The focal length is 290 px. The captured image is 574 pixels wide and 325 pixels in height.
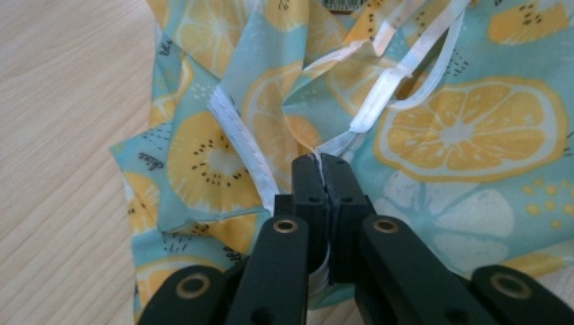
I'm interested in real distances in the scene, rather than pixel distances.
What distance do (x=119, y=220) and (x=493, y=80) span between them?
0.611 ft

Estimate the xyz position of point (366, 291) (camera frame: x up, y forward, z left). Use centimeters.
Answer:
(-3.2, 7.3, -2.0)

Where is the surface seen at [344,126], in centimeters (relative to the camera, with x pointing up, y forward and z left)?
(1.7, 13.6, -2.6)

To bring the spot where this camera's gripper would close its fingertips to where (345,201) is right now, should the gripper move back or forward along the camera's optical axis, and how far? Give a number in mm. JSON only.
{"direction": "back", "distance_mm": 32}

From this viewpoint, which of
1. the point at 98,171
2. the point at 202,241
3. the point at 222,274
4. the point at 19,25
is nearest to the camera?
the point at 222,274

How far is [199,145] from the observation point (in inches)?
4.80

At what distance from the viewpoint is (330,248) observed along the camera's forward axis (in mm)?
83

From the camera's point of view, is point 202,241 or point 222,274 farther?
point 202,241

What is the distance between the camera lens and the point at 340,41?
0.162m

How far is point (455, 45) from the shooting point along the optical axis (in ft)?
0.475

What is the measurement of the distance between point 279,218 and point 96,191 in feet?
0.385

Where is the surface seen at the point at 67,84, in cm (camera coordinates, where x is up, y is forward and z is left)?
(5.0, 18.5, 14.0)

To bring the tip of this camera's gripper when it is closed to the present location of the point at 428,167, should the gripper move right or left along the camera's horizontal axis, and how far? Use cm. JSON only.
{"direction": "right", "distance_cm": 4.7}

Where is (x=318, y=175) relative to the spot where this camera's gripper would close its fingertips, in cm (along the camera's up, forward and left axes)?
(0.3, -1.7, -0.1)

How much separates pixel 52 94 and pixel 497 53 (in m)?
0.250

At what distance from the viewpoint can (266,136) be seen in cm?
12.8

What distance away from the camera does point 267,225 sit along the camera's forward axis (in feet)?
0.241

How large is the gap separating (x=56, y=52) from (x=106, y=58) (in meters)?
0.044

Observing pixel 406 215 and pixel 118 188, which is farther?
pixel 118 188

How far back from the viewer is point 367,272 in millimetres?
72

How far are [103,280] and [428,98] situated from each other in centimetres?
16.8

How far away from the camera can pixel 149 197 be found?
0.128 m

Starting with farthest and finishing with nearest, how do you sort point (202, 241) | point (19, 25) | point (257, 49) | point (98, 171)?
point (19, 25) → point (98, 171) → point (257, 49) → point (202, 241)

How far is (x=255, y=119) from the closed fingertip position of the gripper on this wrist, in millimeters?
38

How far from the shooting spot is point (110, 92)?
0.576 ft

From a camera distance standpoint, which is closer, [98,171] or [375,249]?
[375,249]

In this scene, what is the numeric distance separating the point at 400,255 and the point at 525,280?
0.077ft
